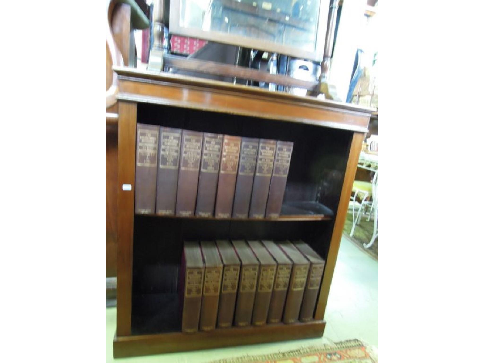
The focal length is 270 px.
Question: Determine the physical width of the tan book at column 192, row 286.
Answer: From the image, the width of the tan book at column 192, row 286 is estimated at 2.6 inches.

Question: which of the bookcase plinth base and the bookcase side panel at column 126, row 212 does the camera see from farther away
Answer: Of the bookcase plinth base and the bookcase side panel at column 126, row 212, the more distant from the viewpoint is the bookcase plinth base.

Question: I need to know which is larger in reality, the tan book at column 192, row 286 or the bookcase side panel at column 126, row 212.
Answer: Physically, out of the bookcase side panel at column 126, row 212 and the tan book at column 192, row 286, the larger is the bookcase side panel.

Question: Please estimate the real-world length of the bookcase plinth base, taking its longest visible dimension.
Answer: Based on the photo, the length of the bookcase plinth base is estimated at 28.5 inches.

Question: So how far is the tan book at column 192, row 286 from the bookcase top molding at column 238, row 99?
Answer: From the tan book at column 192, row 286 to the bookcase top molding at column 238, row 99 it is 23.2 inches.

